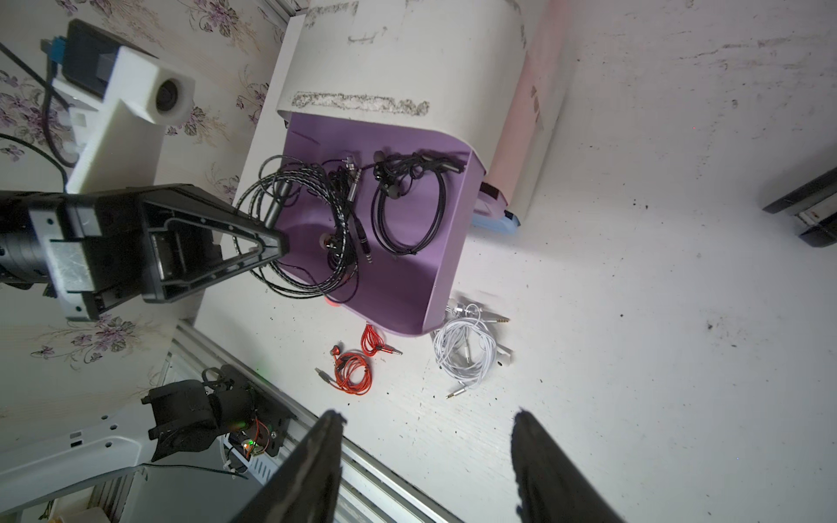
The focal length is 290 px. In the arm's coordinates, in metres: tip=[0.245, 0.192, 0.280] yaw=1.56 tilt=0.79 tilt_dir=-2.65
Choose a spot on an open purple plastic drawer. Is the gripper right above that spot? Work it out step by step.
Open purple plastic drawer: at (447, 253)
Spot straight below the gripper: (527, 356)
Error right in the image ≈ -0.026 m
Error up in the image ≈ 0.076 m
Image right, in the arm's axes = (cos(yaw), sin(yaw)) = (cos(1.56), sin(1.56)) = (0.011, 1.000)
Image up, in the arm's axes = (-sin(yaw), cos(yaw)) = (-1.000, 0.011)
Move = error right × image right + error up × image up = -0.026 × (0.011, 1.000) + 0.076 × (-1.000, 0.011) = (-0.076, -0.025) m
New position = tip + move = (0.245, 0.192) + (-0.076, -0.025) = (0.169, 0.167) m
Length of the move = √((-0.076)² + (-0.025)²) = 0.080 m
Lined up (within 0.02 m)? 0.080 ≥ 0.02, so no
